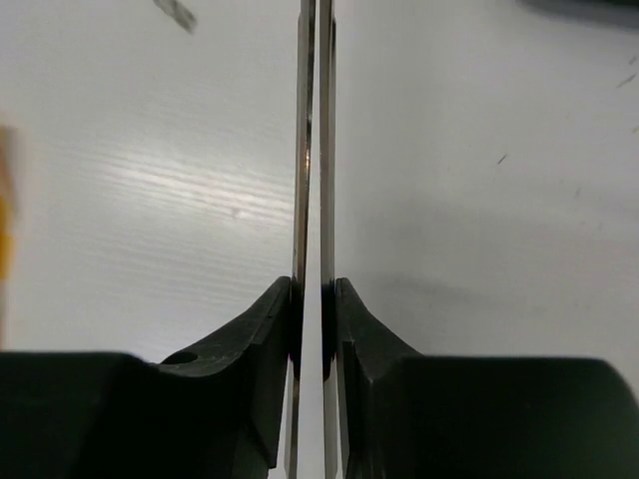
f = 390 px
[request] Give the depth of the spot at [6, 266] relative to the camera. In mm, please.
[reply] 229 mm
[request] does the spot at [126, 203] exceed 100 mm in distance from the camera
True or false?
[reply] true
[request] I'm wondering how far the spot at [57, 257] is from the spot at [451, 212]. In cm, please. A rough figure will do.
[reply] 23 cm
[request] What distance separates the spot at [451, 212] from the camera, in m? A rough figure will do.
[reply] 0.22 m
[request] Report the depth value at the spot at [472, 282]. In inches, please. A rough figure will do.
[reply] 9 in
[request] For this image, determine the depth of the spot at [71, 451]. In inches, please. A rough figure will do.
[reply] 1 in
